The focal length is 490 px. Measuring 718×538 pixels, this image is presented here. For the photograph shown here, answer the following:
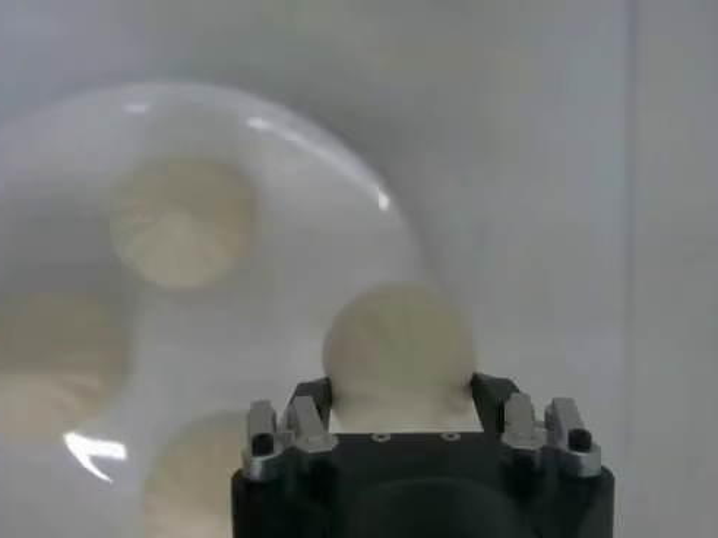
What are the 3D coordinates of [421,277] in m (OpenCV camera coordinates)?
(0.044, 0.006, 0.337)

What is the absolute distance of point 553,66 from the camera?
384mm

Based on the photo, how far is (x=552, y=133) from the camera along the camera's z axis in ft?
1.253

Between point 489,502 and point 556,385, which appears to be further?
point 556,385

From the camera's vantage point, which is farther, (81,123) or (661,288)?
(661,288)

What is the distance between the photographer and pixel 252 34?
12.58 inches

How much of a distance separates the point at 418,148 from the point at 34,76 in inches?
9.37

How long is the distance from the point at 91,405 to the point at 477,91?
0.334 meters

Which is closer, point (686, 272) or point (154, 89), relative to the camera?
point (154, 89)

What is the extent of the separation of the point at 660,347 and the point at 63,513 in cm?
43.9

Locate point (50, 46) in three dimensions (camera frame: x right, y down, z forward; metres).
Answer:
(-0.177, -0.128, 0.288)

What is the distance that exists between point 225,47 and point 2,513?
0.972 ft

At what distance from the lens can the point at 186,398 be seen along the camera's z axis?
11.79 inches

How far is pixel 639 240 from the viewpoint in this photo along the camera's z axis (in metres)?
0.401

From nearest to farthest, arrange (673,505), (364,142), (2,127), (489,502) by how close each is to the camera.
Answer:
1. (489,502)
2. (2,127)
3. (364,142)
4. (673,505)

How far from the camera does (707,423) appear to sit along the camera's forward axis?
0.366 metres

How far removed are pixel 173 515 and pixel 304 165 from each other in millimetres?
225

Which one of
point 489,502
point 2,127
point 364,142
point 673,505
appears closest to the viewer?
point 489,502

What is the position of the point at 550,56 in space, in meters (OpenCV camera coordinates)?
(0.155, -0.171, 0.383)

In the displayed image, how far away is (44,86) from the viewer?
28.6 centimetres

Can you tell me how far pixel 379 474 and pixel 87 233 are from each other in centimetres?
23.0

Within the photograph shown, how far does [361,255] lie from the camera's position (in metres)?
0.323

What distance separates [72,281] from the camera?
0.930 ft
